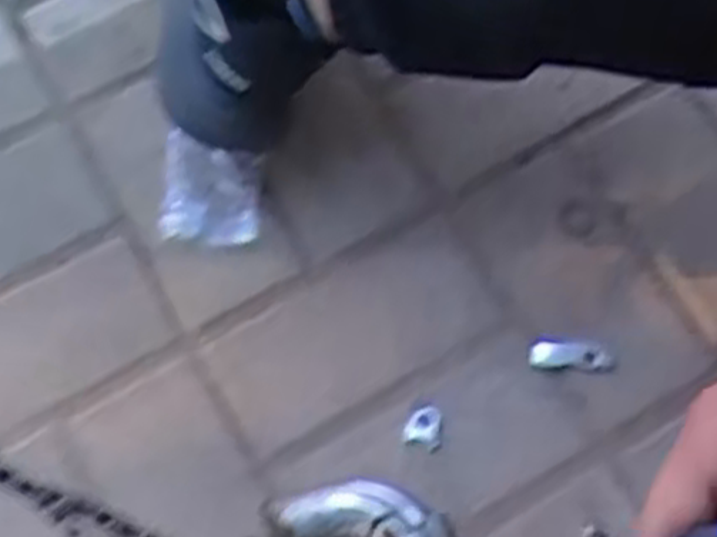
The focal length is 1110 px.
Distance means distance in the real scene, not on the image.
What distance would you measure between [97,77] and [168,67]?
7.2 cm

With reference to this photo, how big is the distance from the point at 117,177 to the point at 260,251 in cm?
11.3

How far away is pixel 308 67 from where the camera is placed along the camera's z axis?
700 millimetres

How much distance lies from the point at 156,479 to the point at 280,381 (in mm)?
98

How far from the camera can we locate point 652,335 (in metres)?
0.734

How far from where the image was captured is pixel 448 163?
857 mm

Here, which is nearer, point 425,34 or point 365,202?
point 425,34

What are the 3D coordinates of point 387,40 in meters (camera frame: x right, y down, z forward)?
(0.017, -0.132, 0.642)

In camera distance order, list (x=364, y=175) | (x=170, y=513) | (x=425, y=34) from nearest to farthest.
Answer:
(x=425, y=34), (x=170, y=513), (x=364, y=175)

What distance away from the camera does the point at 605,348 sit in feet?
2.373

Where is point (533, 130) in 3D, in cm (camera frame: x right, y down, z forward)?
(12.8, -10.1, 80.5)

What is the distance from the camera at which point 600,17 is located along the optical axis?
515 millimetres

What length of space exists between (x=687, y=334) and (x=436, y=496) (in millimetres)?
200

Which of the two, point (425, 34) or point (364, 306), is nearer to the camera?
point (425, 34)

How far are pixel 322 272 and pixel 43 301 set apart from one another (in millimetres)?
181

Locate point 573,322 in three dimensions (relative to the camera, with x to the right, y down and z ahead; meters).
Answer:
(0.144, 0.036, 0.740)

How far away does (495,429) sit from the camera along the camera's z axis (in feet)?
2.320

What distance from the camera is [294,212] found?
0.787 metres

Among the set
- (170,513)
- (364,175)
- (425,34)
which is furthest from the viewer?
(364,175)

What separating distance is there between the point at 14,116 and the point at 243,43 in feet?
0.633

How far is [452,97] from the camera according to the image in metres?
0.736

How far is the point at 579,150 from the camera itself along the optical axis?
78.2 centimetres
